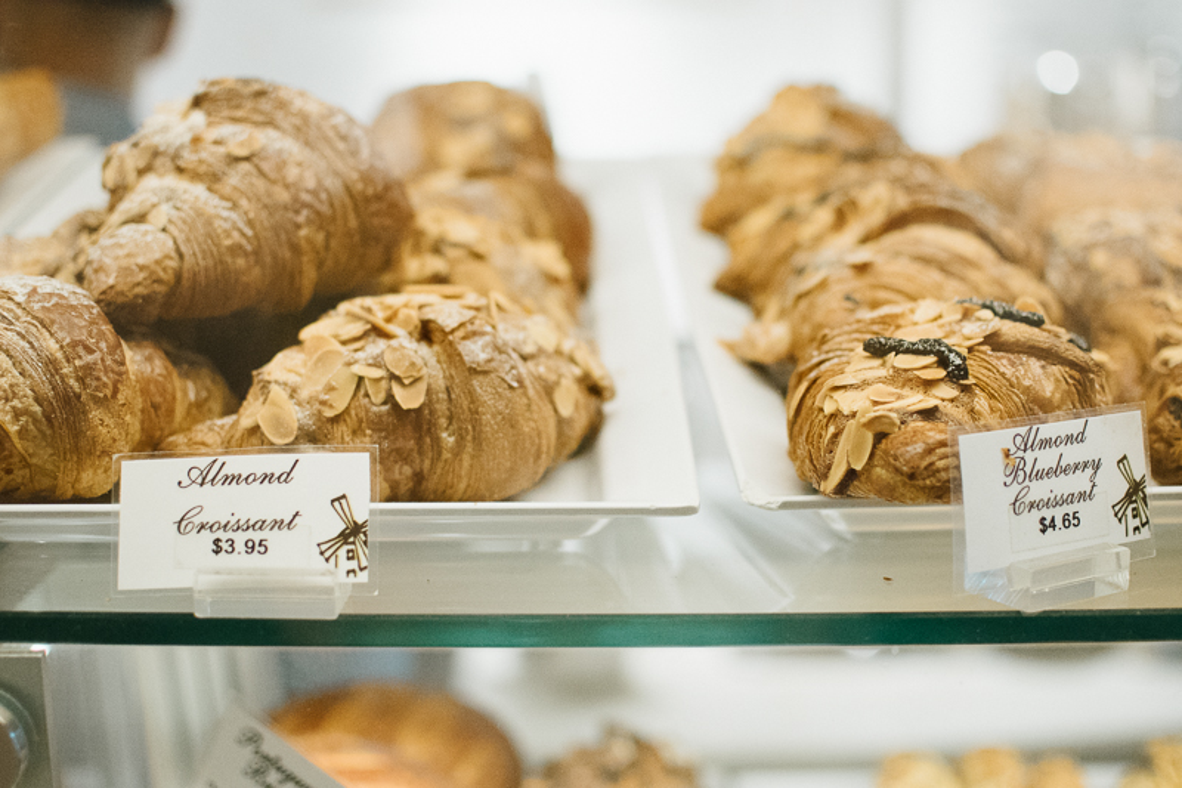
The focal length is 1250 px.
* **the clear sign holder at pixel 1067,525 breadth (centimetres):** 7.1
* **length (the lower shelf pastry at pixel 427,394) (centimetres):** 15.2
